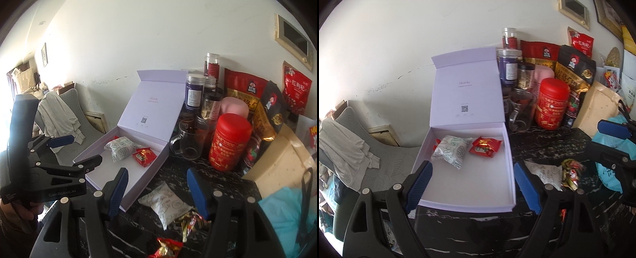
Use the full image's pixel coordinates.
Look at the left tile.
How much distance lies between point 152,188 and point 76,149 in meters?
0.778

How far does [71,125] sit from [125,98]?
1.593ft

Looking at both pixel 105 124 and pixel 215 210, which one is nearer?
pixel 215 210

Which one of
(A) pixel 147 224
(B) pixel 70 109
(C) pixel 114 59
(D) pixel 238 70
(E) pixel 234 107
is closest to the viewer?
(A) pixel 147 224

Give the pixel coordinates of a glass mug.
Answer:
(187, 139)

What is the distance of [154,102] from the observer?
0.422 m

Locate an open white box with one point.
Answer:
(111, 178)

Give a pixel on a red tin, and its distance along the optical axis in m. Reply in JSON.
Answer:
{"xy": [230, 142], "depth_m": 0.259}

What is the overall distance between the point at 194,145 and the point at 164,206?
0.191 meters

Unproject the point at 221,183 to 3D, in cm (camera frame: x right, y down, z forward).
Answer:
(18.0, 13.0, 29.4)

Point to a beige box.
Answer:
(277,164)

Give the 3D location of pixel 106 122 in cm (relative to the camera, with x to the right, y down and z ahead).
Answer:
(-43.5, -12.3, 95.9)

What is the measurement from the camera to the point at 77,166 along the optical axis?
12.7cm

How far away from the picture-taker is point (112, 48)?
53.3 cm

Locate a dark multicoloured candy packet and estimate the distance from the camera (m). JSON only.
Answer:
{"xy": [191, 221], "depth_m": 0.193}

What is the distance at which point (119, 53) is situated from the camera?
541 millimetres

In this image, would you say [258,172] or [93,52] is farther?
[93,52]

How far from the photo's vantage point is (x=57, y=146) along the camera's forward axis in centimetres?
16.5

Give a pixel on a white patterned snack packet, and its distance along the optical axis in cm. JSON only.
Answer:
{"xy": [122, 149], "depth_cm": 37.2}

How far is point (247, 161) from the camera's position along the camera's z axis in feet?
0.894

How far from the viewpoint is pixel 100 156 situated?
0.170 meters

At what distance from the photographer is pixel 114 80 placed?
2.197 feet

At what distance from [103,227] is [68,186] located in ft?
0.259
